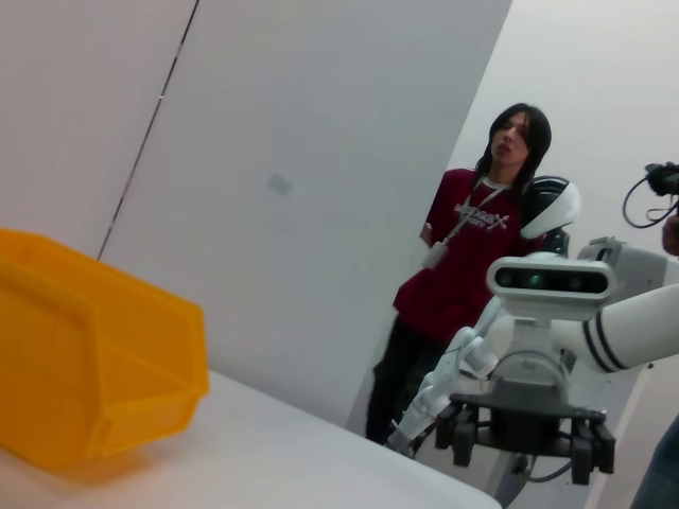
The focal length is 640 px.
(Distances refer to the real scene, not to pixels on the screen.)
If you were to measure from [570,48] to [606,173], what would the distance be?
509mm

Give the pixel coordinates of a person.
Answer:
(476, 244)

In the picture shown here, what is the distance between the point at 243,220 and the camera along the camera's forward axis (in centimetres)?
87.2

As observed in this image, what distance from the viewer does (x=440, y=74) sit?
0.856 metres

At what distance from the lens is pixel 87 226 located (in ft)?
2.734

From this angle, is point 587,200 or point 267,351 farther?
point 587,200

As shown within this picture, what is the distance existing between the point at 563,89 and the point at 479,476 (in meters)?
1.488

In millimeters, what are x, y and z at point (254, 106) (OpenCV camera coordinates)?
(-106, -204, 875)

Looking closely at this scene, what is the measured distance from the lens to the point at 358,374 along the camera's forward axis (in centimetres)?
85.8

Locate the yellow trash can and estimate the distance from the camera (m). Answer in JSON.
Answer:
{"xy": [96, 372], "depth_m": 0.409}

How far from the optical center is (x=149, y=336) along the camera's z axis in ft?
1.782

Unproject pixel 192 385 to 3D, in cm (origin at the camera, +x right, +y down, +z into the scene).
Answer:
(-11.3, 10.4, 52.5)

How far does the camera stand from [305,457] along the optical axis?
650mm

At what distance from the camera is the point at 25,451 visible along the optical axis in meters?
0.432

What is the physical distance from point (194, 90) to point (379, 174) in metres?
0.276

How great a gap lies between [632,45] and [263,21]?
2.120 metres

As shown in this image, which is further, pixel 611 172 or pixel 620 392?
pixel 611 172

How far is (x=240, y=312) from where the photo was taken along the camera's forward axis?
0.871 meters

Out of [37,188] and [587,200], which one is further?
[587,200]
